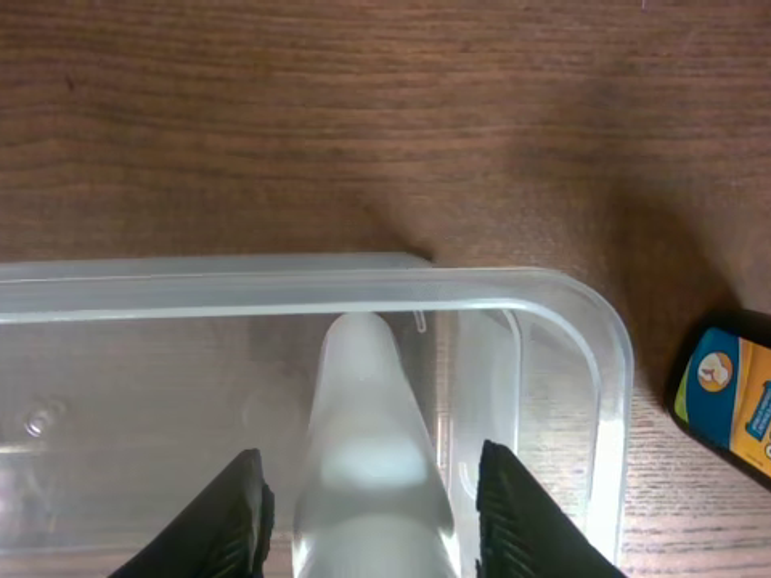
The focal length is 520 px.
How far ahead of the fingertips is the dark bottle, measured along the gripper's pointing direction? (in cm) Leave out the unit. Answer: 6.1
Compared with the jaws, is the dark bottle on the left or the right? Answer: right
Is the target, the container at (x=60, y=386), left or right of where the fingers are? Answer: left
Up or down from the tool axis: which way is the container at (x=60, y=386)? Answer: down
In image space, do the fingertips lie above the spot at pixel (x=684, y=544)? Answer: Yes.
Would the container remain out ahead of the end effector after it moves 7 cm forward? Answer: Yes.
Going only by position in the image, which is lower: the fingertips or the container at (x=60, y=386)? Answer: The fingertips.
